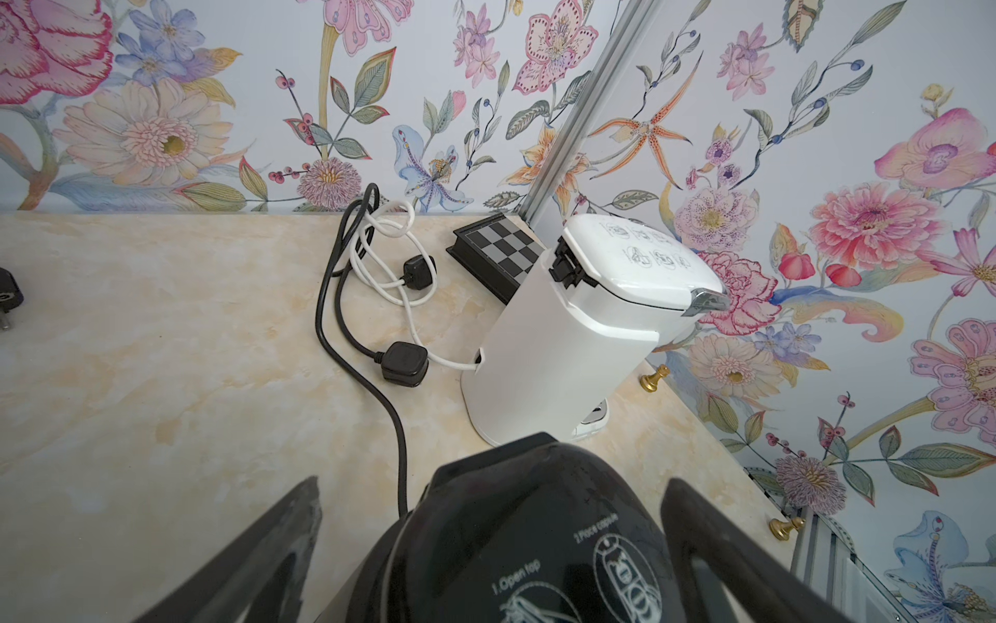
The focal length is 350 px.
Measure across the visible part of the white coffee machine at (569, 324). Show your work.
Actual size ≈ 13.2 cm
Endpoints: (526, 278), (622, 380)
Size in the image = √((622 − 526)² + (380 − 278)²) = 140 px
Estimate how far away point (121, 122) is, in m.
0.351
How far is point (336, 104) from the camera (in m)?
0.457
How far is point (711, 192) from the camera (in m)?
0.599
